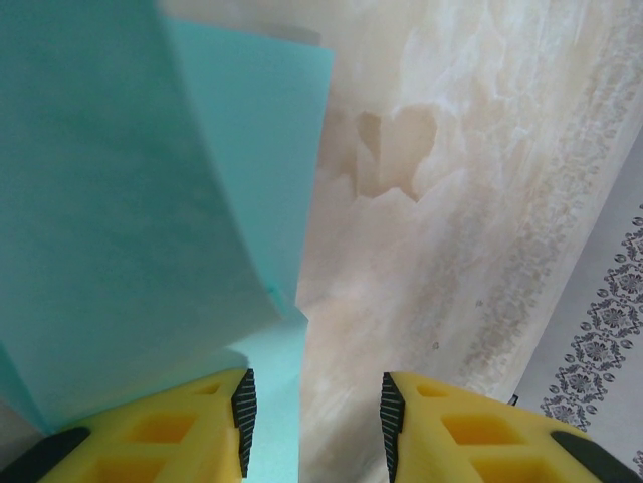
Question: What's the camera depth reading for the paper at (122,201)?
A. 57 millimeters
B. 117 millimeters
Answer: A.

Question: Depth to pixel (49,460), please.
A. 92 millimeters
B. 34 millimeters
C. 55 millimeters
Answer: C.

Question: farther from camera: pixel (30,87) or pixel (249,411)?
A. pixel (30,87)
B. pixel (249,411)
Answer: B.

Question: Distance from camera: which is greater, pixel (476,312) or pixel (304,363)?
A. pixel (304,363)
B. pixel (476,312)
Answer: B.

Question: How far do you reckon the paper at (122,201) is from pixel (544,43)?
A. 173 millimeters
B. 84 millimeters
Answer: A.

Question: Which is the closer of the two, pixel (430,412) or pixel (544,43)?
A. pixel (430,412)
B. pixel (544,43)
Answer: A.

